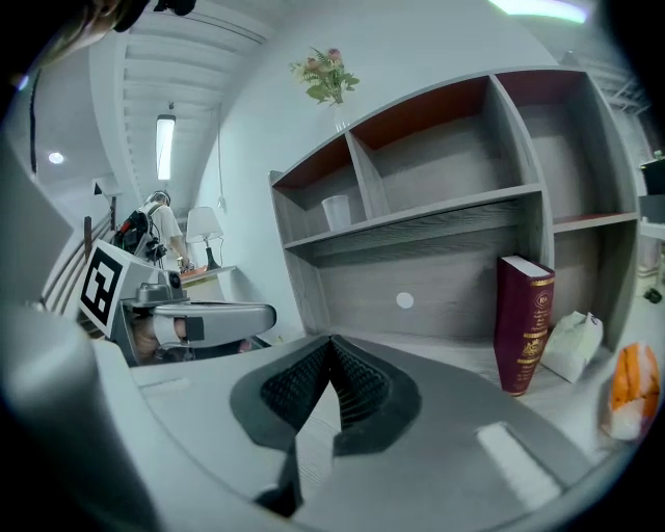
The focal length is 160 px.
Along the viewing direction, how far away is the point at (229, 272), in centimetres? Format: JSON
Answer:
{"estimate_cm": 139.9}
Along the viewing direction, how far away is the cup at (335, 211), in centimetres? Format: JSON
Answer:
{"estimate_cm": 36.3}
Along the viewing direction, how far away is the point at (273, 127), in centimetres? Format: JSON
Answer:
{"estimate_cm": 62.5}
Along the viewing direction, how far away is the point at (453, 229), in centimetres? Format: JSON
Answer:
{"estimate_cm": 30.3}
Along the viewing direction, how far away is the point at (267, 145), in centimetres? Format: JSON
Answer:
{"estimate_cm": 68.2}
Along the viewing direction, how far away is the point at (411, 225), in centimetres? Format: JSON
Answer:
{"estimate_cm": 35.7}
